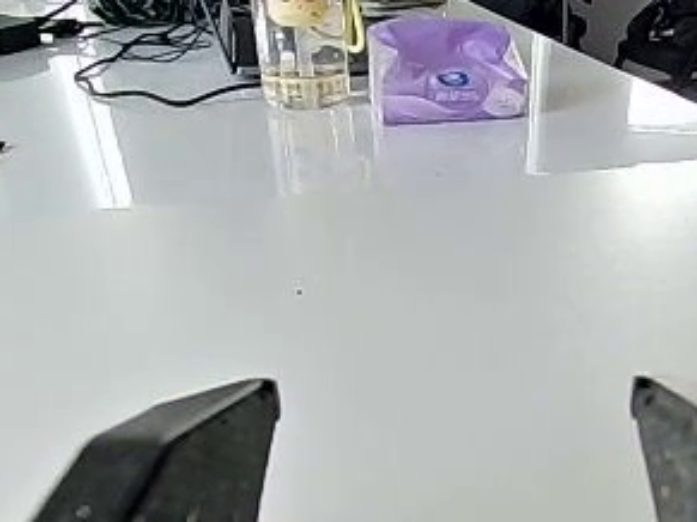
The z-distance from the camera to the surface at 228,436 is 8.8 centimeters.
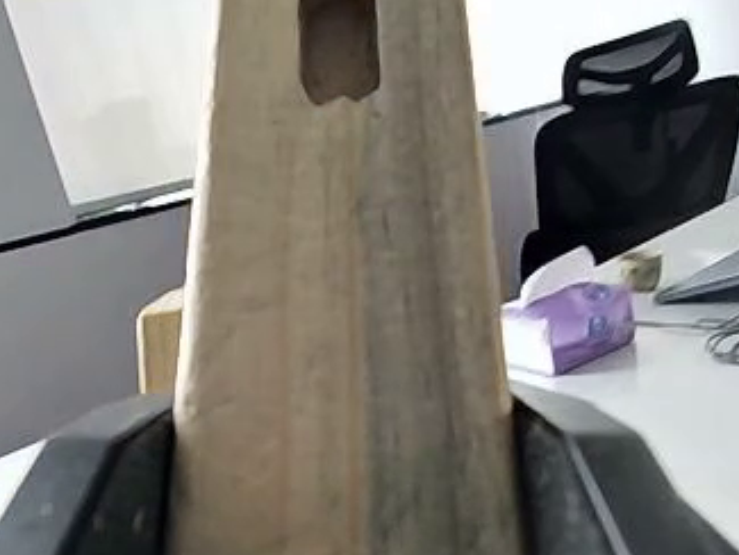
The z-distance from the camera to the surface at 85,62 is 153.9 centimeters.
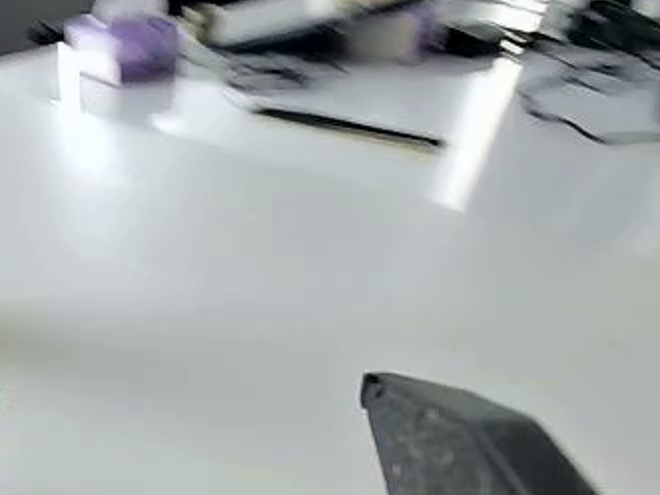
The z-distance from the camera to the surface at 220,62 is 74.6 centimeters.
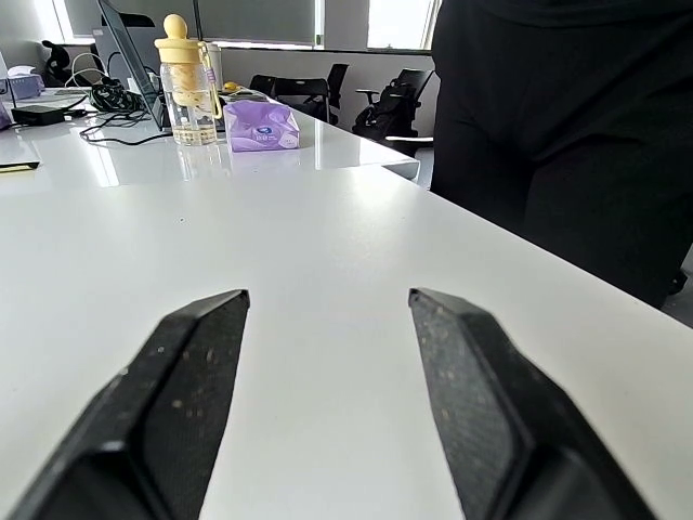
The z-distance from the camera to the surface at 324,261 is 26.2 centimeters.
